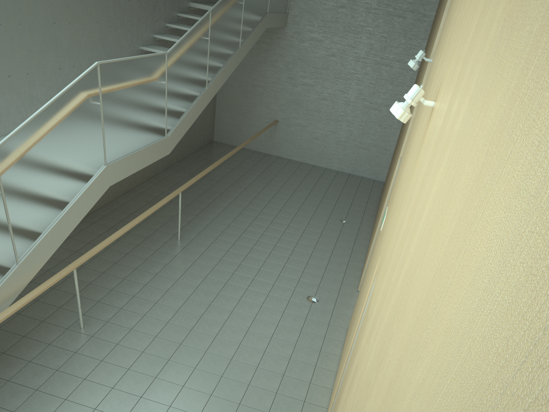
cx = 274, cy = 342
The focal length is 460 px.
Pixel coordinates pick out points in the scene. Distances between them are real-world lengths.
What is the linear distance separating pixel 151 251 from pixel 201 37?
3.14m

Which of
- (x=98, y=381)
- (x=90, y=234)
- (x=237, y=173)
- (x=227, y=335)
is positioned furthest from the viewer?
(x=237, y=173)

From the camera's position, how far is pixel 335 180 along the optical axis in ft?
36.8

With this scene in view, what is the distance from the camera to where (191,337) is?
5599 millimetres

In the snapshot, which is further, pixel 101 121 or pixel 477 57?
pixel 101 121

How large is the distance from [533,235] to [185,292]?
19.9 feet

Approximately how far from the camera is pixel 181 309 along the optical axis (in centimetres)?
601

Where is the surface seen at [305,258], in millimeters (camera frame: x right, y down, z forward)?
(530, -1411, 7694)

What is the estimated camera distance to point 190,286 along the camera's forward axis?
648 centimetres

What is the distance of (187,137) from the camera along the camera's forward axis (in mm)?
10658

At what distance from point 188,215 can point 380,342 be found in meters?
7.30

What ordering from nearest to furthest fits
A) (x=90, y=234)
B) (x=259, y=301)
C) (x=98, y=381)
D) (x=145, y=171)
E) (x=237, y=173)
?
(x=98, y=381)
(x=259, y=301)
(x=90, y=234)
(x=145, y=171)
(x=237, y=173)

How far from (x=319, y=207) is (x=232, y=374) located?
567 centimetres

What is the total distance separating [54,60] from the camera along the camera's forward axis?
6033 millimetres

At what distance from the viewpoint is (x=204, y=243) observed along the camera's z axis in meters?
7.58

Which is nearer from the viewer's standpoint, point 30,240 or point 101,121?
point 30,240

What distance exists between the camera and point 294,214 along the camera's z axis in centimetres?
913

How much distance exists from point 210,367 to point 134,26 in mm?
6127

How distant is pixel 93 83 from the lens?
454cm

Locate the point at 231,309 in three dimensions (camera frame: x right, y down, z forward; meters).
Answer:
(-0.58, -0.45, 6.20)

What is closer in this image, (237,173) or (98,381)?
(98,381)

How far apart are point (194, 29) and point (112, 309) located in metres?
4.01

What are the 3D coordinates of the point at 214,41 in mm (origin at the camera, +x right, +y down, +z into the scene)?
(-921, -4600, 6957)
